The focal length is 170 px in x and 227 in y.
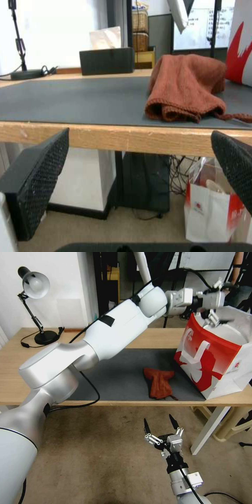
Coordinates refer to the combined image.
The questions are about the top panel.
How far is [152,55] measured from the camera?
2.393 metres

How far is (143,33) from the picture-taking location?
233.8cm

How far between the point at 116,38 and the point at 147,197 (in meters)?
0.820

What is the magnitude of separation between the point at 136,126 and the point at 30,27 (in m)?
1.035

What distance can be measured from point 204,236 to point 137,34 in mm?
1994

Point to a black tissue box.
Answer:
(107, 59)

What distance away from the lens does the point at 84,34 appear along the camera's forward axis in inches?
36.06

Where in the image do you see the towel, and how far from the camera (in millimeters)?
(184,87), 234 millimeters

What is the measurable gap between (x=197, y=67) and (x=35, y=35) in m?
1.007

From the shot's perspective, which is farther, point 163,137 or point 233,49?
point 233,49

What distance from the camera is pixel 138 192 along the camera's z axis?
122.6cm

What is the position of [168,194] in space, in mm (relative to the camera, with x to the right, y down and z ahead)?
(296, 353, 1173)

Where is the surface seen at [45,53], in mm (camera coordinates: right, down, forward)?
(-472, -322, 998)

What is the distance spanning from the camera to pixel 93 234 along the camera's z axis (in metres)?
1.051

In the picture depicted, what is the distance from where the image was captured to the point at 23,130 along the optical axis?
251mm

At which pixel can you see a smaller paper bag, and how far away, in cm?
(210, 213), 90.2 cm

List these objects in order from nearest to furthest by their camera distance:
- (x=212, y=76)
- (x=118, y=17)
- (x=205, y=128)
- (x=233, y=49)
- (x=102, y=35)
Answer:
(x=205, y=128) → (x=212, y=76) → (x=233, y=49) → (x=102, y=35) → (x=118, y=17)

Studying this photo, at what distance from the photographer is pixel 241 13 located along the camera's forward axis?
0.379 m

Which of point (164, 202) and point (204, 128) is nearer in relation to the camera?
point (204, 128)

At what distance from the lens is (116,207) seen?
1.200 meters
